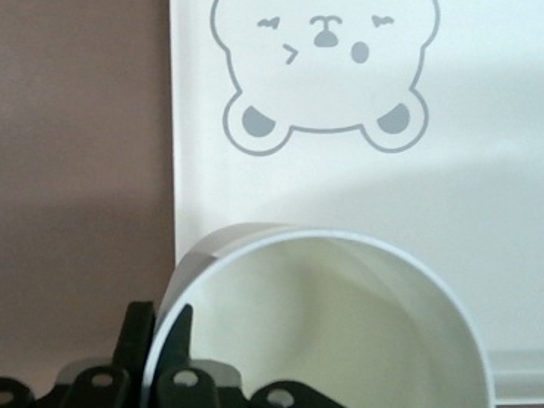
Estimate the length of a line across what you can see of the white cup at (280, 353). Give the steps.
Actual span ≈ 8.2 cm
Edge pixels: (149, 354), (483, 352)
Span in pixels = √((483 − 149)² + (354 − 352)²) = 334 px
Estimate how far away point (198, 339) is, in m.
0.198
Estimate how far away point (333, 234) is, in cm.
16.0
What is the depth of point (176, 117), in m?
0.251
